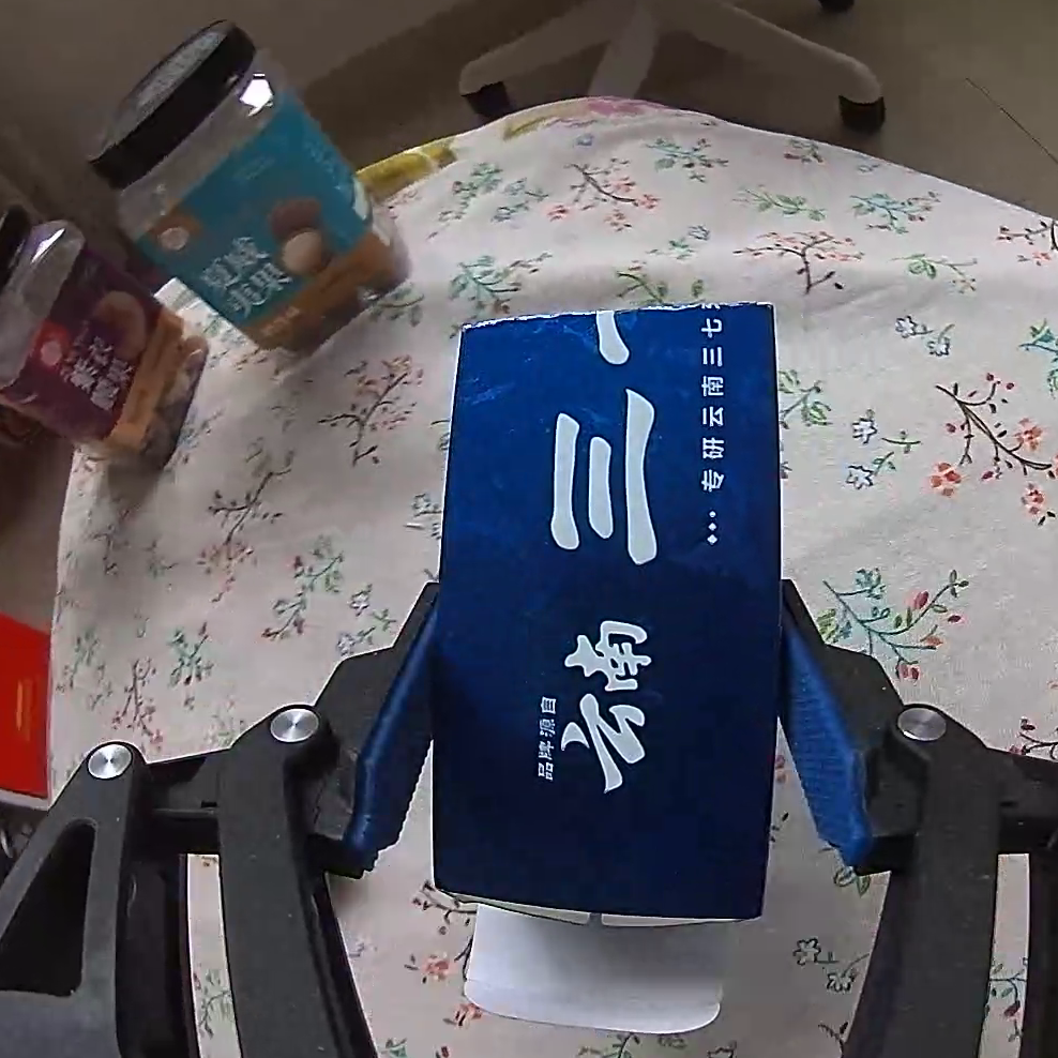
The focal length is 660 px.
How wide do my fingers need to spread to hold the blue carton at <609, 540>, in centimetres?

5.6 centimetres

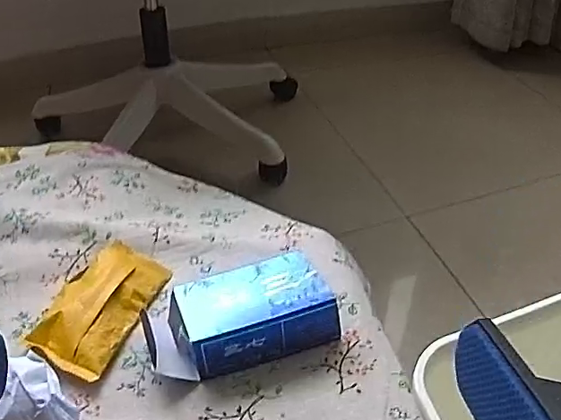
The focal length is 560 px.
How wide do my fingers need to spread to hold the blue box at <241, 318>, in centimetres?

7.1 centimetres

